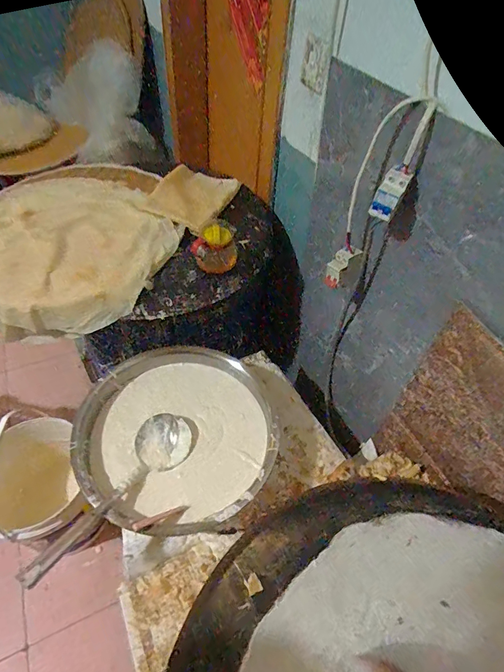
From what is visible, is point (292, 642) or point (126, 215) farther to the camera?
point (126, 215)

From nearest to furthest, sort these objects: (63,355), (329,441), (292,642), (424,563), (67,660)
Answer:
(292,642) < (424,563) < (329,441) < (67,660) < (63,355)

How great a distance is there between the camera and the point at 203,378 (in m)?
0.856

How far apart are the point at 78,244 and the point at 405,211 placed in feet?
2.274

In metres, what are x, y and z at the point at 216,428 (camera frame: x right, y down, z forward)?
(-0.072, 0.191, 0.789)

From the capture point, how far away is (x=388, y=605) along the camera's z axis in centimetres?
42.6

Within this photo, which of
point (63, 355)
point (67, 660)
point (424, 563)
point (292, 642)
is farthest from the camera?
point (63, 355)

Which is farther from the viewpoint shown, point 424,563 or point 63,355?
point 63,355

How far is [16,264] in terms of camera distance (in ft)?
3.034

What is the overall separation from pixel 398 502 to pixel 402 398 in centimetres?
35.7

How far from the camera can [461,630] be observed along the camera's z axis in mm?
419

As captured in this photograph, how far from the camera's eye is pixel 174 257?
0.890 m

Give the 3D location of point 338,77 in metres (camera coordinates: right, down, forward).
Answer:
(0.165, -0.496, 0.739)

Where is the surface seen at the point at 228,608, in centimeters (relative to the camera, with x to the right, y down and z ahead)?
(-2.6, 29.9, 42.1)

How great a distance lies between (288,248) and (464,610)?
79.6 cm

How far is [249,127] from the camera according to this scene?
1.068m

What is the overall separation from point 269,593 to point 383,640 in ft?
0.410

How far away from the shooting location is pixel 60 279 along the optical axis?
0.823 meters

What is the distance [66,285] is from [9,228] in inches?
10.80

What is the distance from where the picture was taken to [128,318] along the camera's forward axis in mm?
845

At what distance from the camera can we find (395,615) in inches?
16.51

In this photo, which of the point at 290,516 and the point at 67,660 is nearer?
the point at 290,516

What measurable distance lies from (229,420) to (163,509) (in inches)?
8.20
